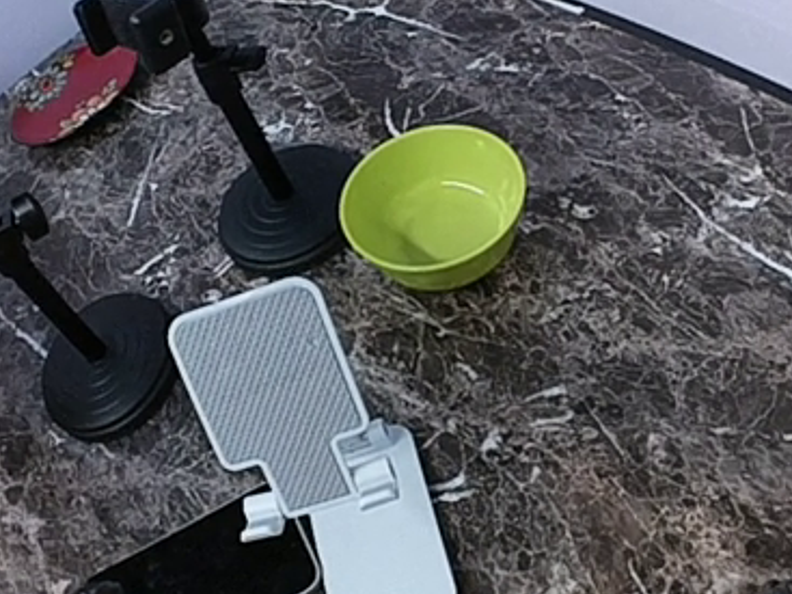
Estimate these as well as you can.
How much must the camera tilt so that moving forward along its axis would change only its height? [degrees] 37
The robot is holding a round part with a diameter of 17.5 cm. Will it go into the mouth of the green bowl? No.
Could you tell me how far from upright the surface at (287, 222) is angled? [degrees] 82
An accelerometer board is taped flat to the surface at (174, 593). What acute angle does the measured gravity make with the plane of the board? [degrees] 87
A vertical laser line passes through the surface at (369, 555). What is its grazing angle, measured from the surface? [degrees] 89
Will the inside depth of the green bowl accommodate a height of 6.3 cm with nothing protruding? No.
